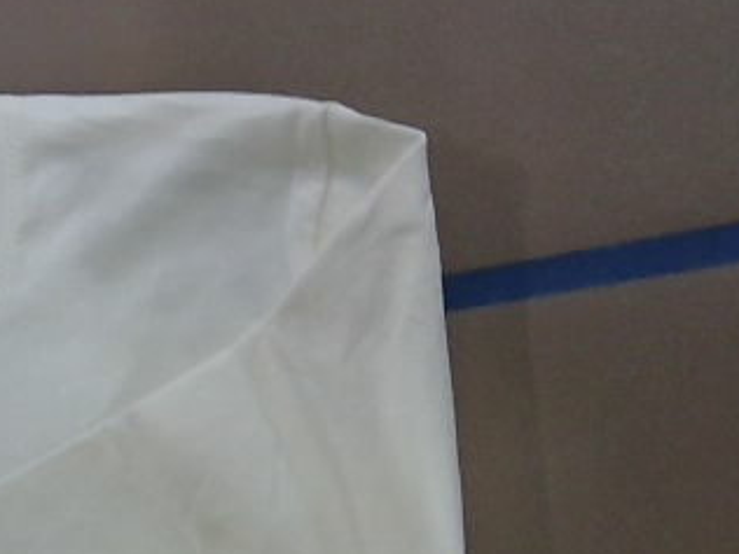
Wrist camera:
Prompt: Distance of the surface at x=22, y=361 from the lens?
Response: 12.8 inches.

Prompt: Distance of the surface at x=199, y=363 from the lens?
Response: 12.1 inches.

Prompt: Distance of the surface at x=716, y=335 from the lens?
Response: 10.8 inches.

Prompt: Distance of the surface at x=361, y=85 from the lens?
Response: 12.0 inches.

